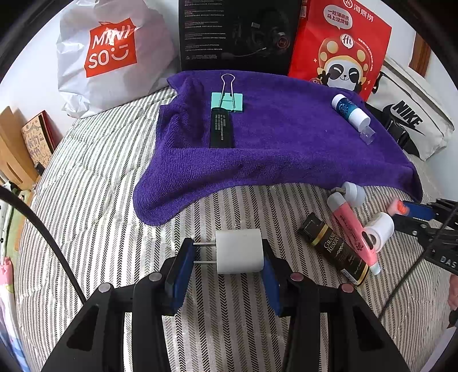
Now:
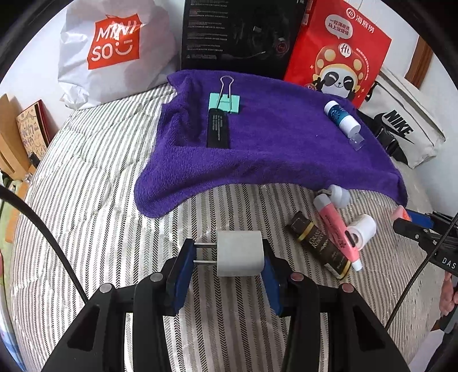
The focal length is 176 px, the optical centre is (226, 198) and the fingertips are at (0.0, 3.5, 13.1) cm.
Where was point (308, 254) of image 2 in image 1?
[323, 260]
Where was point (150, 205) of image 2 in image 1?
[150, 212]
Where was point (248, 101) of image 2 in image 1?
[252, 99]
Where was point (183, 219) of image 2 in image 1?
[185, 226]
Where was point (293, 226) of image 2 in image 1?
[306, 230]
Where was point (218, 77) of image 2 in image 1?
[219, 76]
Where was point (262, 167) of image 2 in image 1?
[268, 166]
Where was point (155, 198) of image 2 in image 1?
[155, 205]
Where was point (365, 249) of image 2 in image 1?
[383, 251]
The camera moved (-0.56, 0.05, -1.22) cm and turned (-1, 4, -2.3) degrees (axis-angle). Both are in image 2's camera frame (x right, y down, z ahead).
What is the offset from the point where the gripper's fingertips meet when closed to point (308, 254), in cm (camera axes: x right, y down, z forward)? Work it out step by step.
Match in image 1: (323, 260)
Lens distortion: too large to triangulate
Depth ≈ 13.9 cm
Right of the camera ≈ 7.4 cm
Down from the camera ≈ 5.0 cm
From the fingertips = (right, down, depth) - fingertips = (7.4, 5.0, 13.9) - (0.0, 3.5, 13.1) = (7.4, 1.5, 0.8) cm
Would closing now pinch that exact spot? no
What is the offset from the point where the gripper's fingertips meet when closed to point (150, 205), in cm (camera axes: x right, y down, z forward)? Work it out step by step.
Match in image 1: (150, 212)
Lens distortion: small
Without the rotation = (150, 212) rotated by (1, -4, 2.3) degrees = (135, 206)
Disparity in x = 135 - 150 = -15 px
Pixels from centre = 135 - 226 = -91 px
Depth = (focal length · move right - pixels from centre · move ahead) / disparity = (176 · (-0.56) - (-91) · (-1.22)) / (-15) = (-98.56 - 111.02) / (-15) = -209.58 / (-15) = 14.0 cm
Right of the camera ≈ -6.4 cm
Down from the camera ≈ 0.6 cm
From the fingertips = (right, down, depth) - fingertips = (-6.4, 0.6, 14.0) - (0.0, 3.5, 13.1) = (-6.4, -2.9, 0.9) cm
Would closing now pinch that exact spot? no
